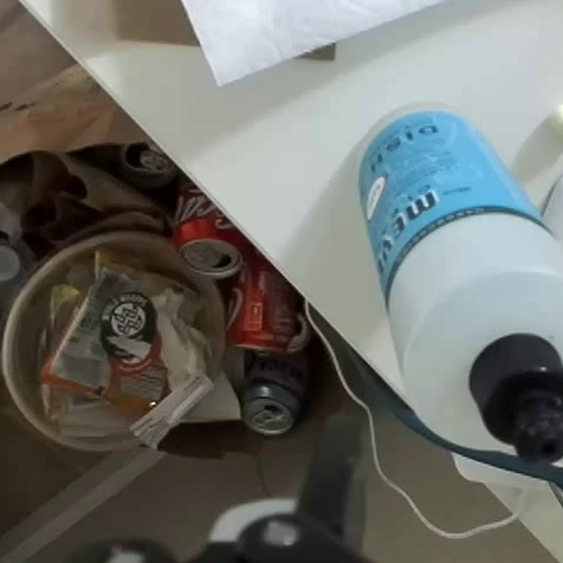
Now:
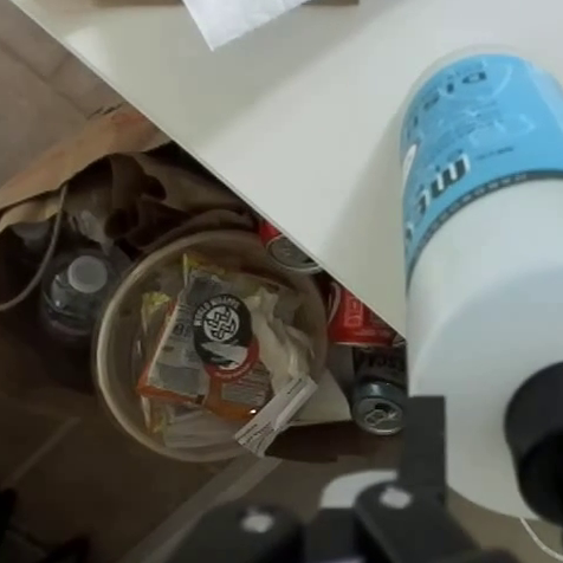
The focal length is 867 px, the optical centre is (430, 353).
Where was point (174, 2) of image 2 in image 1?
[190, 44]
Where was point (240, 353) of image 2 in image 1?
[143, 348]
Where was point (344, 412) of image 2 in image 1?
[235, 411]
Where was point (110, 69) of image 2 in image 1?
[122, 90]
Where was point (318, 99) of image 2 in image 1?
[292, 132]
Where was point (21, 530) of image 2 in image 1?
out of view
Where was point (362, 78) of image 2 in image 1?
[329, 118]
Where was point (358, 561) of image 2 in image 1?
on the gripper
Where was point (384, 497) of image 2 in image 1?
on the gripper
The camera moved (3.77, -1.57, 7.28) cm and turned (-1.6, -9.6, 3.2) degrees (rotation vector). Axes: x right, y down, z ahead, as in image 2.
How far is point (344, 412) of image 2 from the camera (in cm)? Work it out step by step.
Match in image 1: (235, 411)
Lens distortion: small
With the camera's turn undone = (235, 411) rotated by (1.6, 9.6, -3.2) degrees = (386, 392)
Disparity in x = 386 - 344 = 42 px
Pixels from centre = 386 - 430 = -44 px
Depth = (focal length × move right - pixels from centre × move ahead) / disparity = (867 × 3.77 - (-44) × 7.28) / 42 = (3268.59 - (-320.32)) / 42 = 3588.91 / 42 = 85.5 cm
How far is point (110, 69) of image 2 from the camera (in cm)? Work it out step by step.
Match in image 1: (122, 90)
Lens distortion: small
With the camera's turn undone = (122, 90) rotated by (1.6, 9.6, -3.2) degrees = (262, 89)
Disparity in x = 262 - 110 = 152 px
Pixels from centre = 262 - 430 = -168 px
Depth = (focal length × move right - pixels from centre × move ahead) / disparity = (867 × 3.77 - (-168) × 7.28) / 152 = (3268.59 - (-1223.04)) / 152 = 4491.63 / 152 = 29.6 cm
